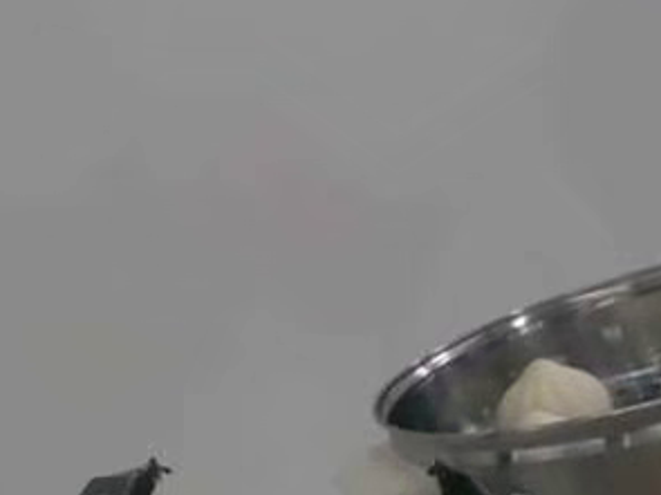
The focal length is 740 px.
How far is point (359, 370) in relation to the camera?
71.8cm

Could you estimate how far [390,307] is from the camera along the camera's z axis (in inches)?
28.47

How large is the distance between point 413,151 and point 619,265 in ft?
0.781

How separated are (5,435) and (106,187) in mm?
254

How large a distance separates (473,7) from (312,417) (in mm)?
425

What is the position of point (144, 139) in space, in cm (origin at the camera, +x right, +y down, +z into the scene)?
(-17.5, -10.0, 68.5)

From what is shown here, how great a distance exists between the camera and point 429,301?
0.730 m

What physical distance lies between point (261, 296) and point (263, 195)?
0.314 feet

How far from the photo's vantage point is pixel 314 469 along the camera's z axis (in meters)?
0.709

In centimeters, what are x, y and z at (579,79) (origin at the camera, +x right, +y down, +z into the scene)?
(24.1, -16.2, 76.2)

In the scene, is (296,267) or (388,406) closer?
(388,406)

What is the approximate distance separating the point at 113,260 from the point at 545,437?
0.458 meters

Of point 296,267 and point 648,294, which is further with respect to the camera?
point 296,267

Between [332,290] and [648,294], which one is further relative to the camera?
[332,290]

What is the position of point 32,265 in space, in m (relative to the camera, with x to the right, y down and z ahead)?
(-0.278, 0.016, 0.664)

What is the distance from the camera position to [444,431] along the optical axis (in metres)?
0.513

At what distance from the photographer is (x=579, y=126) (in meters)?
0.760

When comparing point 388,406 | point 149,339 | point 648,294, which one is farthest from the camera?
point 149,339

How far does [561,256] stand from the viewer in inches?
29.64

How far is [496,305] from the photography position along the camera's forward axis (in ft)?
2.424

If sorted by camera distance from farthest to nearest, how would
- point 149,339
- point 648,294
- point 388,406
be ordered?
point 149,339
point 648,294
point 388,406

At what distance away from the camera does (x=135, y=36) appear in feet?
2.246

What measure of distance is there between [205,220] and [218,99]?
0.114m
